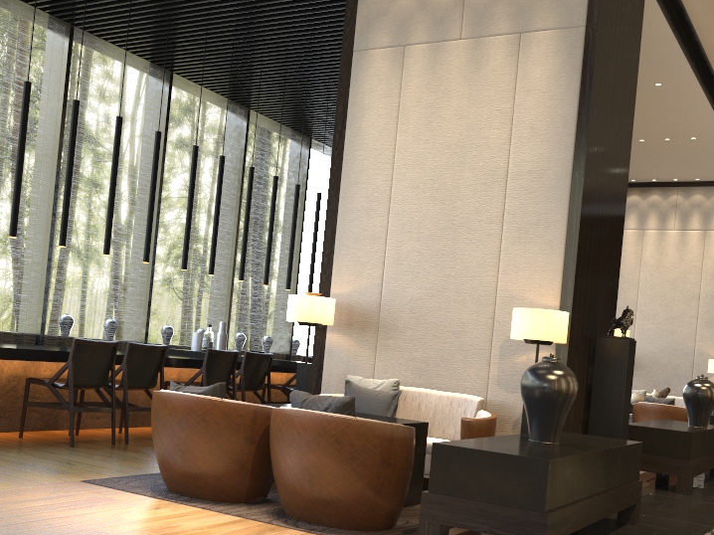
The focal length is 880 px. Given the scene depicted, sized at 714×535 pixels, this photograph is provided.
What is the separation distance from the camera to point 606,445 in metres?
5.05

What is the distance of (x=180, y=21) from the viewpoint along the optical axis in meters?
8.67

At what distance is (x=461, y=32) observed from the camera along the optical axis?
6965mm

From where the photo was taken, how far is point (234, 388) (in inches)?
327

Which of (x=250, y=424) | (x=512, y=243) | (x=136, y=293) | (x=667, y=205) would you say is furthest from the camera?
(x=667, y=205)

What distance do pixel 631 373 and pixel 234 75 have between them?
5843 millimetres

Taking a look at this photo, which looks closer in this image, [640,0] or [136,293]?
[640,0]

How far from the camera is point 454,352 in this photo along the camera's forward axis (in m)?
6.63

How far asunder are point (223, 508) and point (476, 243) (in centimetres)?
297

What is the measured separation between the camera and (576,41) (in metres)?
6.50

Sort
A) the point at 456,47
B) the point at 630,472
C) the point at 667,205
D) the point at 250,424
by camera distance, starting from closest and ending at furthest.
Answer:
the point at 250,424
the point at 630,472
the point at 456,47
the point at 667,205

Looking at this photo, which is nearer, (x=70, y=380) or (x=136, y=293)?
(x=70, y=380)

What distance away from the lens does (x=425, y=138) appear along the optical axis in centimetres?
700

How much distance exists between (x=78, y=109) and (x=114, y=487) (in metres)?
3.85

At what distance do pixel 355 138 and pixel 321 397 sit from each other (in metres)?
3.32

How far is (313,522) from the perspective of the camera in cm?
449

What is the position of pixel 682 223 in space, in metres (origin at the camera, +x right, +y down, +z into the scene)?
(5.30, -0.71, 14.58)

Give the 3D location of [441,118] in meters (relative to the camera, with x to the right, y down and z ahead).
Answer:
(0.65, -1.14, 6.95)

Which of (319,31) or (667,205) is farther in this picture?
(667,205)

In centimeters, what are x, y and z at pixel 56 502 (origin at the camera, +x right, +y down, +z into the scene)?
(-155, 121, 442)

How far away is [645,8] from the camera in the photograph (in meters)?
8.07

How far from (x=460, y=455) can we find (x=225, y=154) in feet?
25.9

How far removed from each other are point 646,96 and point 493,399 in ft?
18.2
